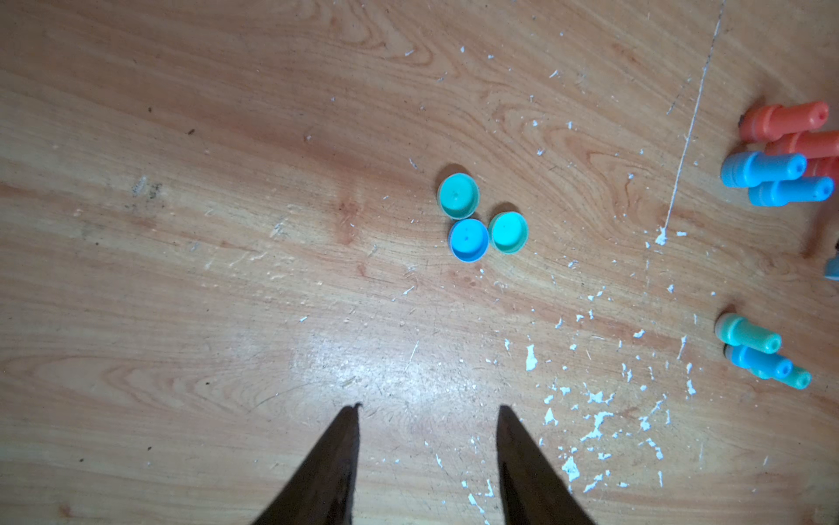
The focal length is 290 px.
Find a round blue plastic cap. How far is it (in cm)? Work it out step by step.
Location: (467, 236)
Endpoints: (448, 240), (489, 240)
Apparent size = 489 - 448 = 41 px
Physical size: about 2.7 cm
Depth = focal length * physical size / apparent size = 290 * 2.7 / 41 = 19.1 cm
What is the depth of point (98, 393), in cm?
16.1
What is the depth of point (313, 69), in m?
0.16
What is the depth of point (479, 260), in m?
0.20
